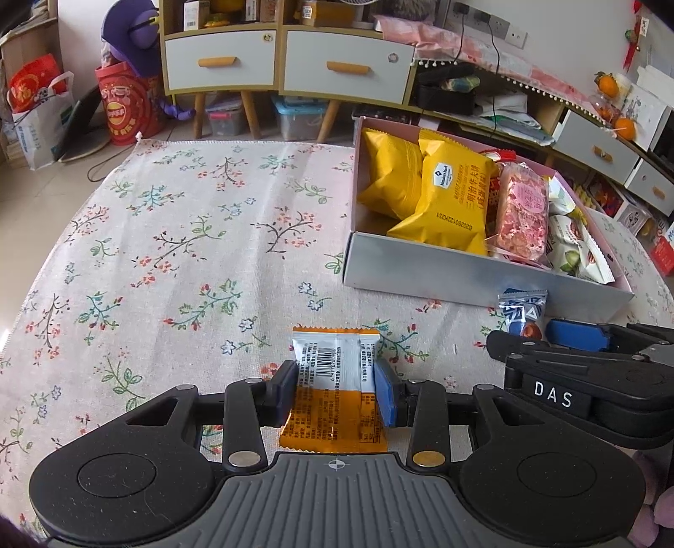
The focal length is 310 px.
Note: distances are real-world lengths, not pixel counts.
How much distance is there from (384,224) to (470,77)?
2.684 feet

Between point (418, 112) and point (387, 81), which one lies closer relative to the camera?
point (387, 81)

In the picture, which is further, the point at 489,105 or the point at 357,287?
the point at 489,105

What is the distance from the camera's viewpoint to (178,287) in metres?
0.193

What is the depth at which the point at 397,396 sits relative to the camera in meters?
0.099

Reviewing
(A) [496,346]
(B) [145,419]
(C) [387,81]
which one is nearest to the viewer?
(B) [145,419]

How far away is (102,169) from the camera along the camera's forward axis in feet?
2.690

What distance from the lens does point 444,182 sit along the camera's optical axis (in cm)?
19.2

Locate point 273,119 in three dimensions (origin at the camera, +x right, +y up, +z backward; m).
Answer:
(-0.227, 0.599, -0.970)

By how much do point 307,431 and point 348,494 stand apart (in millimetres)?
80

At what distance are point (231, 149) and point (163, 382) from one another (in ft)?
0.842

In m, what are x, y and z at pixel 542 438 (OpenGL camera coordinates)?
(0.050, -0.036, -0.059)

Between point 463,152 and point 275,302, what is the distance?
0.173 m

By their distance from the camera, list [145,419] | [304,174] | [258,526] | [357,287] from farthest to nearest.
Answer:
[304,174] → [357,287] → [145,419] → [258,526]

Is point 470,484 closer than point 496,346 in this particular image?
Yes

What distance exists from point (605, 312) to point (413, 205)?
0.636 feet

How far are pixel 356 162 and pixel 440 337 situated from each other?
0.457 ft

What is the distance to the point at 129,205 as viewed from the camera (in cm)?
24.0

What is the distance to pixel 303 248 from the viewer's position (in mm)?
228

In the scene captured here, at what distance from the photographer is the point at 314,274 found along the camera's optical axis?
213 mm

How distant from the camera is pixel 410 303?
8.12 inches

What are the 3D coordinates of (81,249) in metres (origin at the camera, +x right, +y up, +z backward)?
(-0.220, 0.035, -0.201)

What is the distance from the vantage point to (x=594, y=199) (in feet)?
3.655
